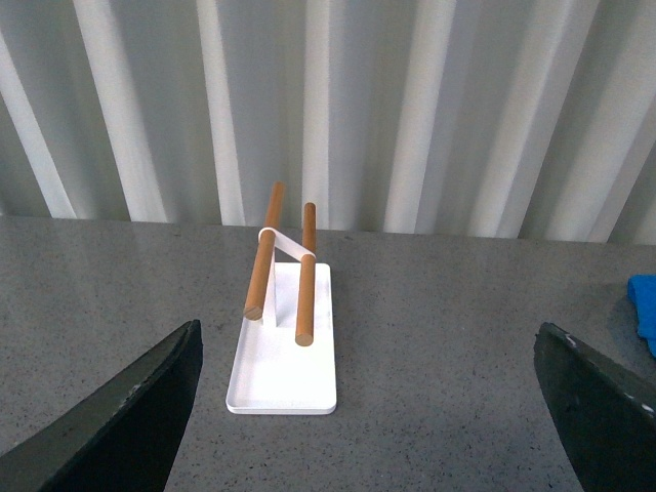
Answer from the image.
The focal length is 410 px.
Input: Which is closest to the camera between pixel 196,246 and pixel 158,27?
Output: pixel 158,27
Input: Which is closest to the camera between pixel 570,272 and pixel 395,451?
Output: pixel 395,451
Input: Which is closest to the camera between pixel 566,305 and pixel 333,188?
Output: pixel 566,305
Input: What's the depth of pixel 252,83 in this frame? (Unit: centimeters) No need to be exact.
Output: 59 cm
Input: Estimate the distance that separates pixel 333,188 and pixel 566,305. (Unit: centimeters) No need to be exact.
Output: 38 cm
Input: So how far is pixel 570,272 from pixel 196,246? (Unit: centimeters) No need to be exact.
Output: 59 cm
